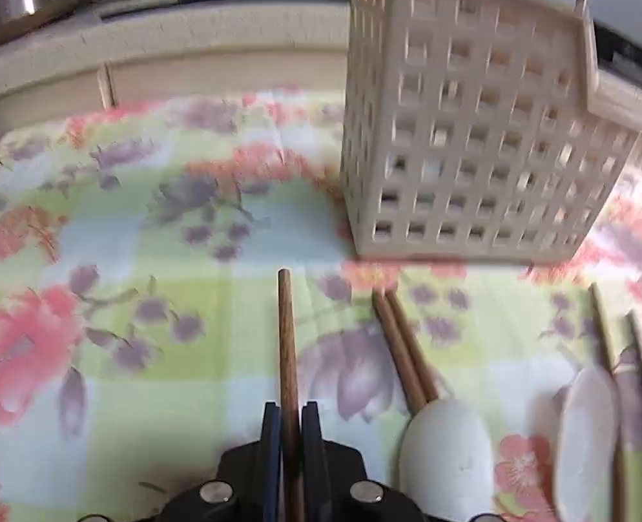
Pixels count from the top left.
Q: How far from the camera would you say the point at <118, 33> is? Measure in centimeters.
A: 30.3 centimeters.
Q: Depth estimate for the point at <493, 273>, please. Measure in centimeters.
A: 21.2 centimeters.
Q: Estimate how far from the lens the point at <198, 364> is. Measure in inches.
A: 6.2 inches.
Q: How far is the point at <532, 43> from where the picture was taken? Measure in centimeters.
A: 12.5 centimeters.
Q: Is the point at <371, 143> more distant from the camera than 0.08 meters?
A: Yes.
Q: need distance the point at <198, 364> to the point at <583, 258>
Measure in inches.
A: 9.9 inches.
